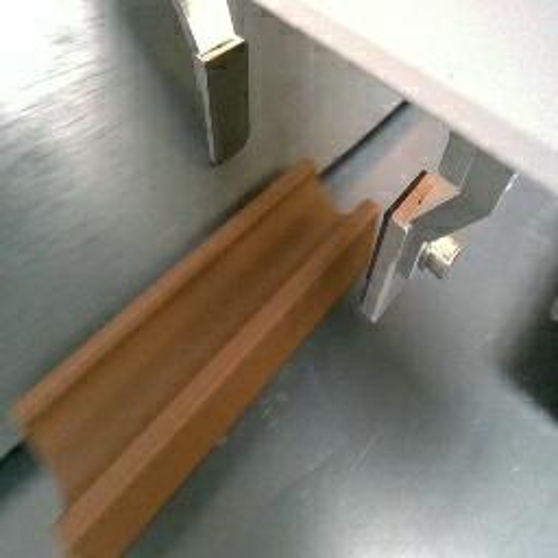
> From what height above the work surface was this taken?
13.1 cm
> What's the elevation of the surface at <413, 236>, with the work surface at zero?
5.4 cm
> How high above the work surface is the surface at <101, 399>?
1.8 cm
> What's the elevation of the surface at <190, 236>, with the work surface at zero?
2.1 cm
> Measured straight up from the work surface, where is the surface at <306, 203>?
2.0 cm
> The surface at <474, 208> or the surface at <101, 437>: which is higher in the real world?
the surface at <474, 208>
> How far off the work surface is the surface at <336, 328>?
0.0 cm
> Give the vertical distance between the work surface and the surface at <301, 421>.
0.0 cm
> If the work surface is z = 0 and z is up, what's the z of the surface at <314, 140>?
2.0 cm
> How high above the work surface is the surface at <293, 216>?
1.9 cm
